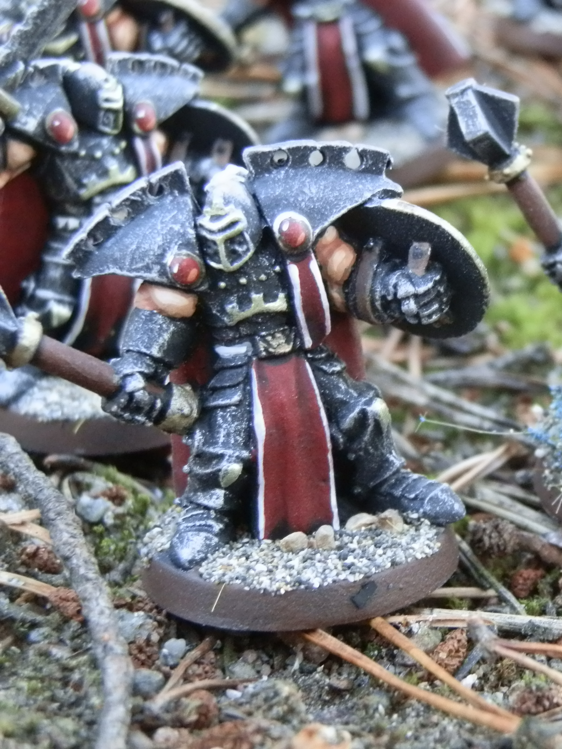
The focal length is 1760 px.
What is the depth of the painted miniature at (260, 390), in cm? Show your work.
Opposite edges: (281, 142), (281, 629)
Real span ~ 3.9 cm
Apparent span = 629 - 142 = 487 px
Depth = focal length * real span / apparent span = 1760 * 3.9 / 487 = 14.1 cm
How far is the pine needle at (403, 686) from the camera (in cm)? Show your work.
Opposite edges: (303, 636), (515, 730)
Real span ~ 1.7 cm
Apparent span = sqrt((515 - 303)**2 + (730 - 636)**2) = 232 px
Depth = focal length * real span / apparent span = 1760 * 1.7 / 232 = 12.9 cm
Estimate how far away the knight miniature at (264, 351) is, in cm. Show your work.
Opposite edges: (275, 145), (275, 538)
Real span ~ 3.1 cm
Apparent span = 538 - 145 = 393 px
Depth = focal length * real span / apparent span = 1760 * 3.1 / 393 = 13.9 cm
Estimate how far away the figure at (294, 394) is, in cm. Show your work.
Opposite edges: (275, 144), (275, 631)
Real span ~ 3.9 cm
Apparent span = 631 - 144 = 487 px
Depth = focal length * real span / apparent span = 1760 * 3.9 / 487 = 14.1 cm
